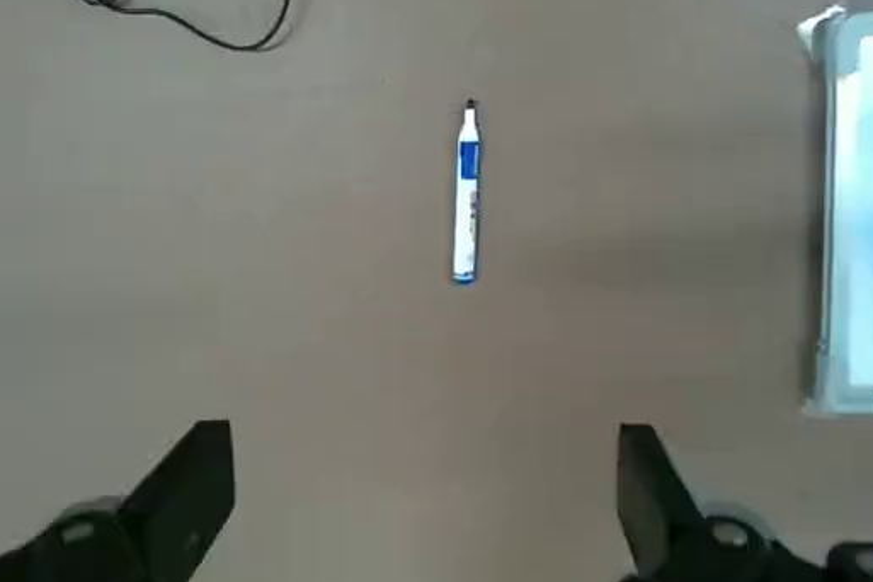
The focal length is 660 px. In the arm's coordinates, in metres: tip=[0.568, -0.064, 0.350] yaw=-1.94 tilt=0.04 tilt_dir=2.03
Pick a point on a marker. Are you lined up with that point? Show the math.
Marker: pixel (465, 194)
Where the gripper would land: (472, 215)
Error right in the picture ≈ -0.005 m
Error up in the picture ≈ 0.015 m
Picture right, in the arm's axes = (cos(yaw), sin(yaw)) = (cos(-1.94), sin(-1.94)) = (-0.361, -0.933)
Picture up, in the arm's axes = (-sin(yaw), cos(yaw)) = (0.933, -0.361)
Move = error right × picture right + error up × picture up = -0.005 × (-0.361, -0.933) + 0.015 × (0.933, -0.361) = (0.016, -0.001) m
Target = tip + move = (0.568, -0.064) + (0.016, -0.001) = (0.584, -0.065) m
Distance to move = √(0.016² + (-0.001)²) = 0.016 m
Lined up (within 0.02 m)? 0.016 < 0.02, so yes
